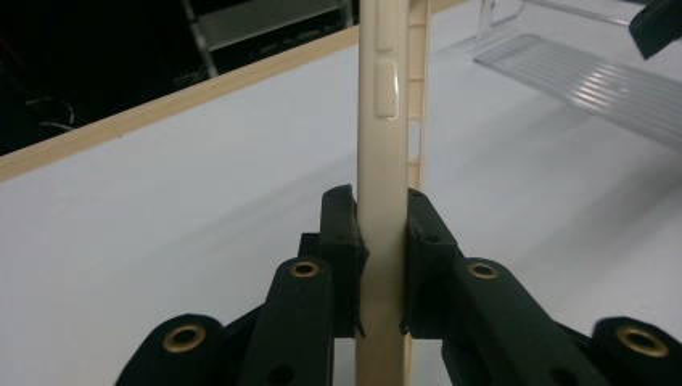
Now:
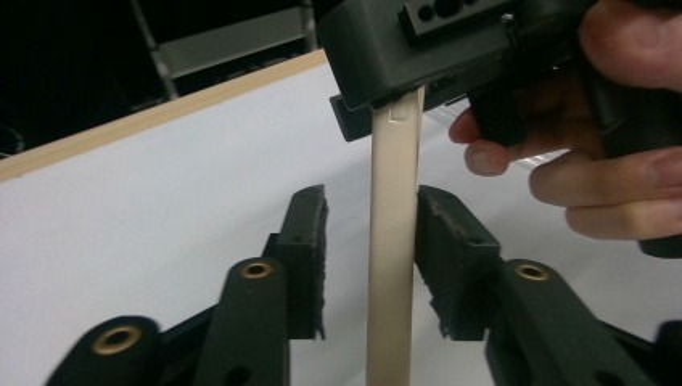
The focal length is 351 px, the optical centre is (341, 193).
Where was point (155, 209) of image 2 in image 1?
[255, 169]
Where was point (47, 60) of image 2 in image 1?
[97, 32]
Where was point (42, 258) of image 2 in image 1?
[158, 211]
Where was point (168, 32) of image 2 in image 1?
[206, 4]
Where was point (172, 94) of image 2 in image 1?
[211, 68]
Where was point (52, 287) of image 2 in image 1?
[174, 237]
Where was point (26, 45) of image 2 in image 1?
[79, 18]
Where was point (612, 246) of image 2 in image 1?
out of view
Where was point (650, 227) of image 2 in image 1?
out of view
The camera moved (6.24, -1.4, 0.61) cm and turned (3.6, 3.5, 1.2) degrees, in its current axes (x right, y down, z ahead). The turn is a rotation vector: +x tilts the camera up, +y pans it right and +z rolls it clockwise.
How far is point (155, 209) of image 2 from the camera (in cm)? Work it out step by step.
Same point in image 1: (255, 169)
Lens distortion: small
With the camera's turn undone = (255, 169) rotated by (-3.6, -3.5, -1.2) degrees = (232, 193)
Parallax in x = 232 - 155 = 77 px
Pixels from centre = 232 - 341 = -109 px
Depth = (focal length × move right - pixels from centre × move ahead) / parallax = (351 × 6.24 - (-109) × 0.61) / 77 = (2190.24 - (-66.49)) / 77 = 2256.73 / 77 = 29.3 cm
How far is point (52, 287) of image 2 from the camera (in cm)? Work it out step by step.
Same point in image 1: (174, 237)
Lens distortion: small
With the camera's turn undone = (174, 237) rotated by (-3.6, -3.5, -1.2) degrees = (146, 265)
Parallax in x = 146 - 52 = 94 px
Pixels from centre = 146 - 341 = -195 px
Depth = (focal length × move right - pixels from centre × move ahead) / parallax = (351 × 6.24 - (-195) × 0.61) / 94 = (2190.24 - (-118.95)) / 94 = 2309.19 / 94 = 24.6 cm
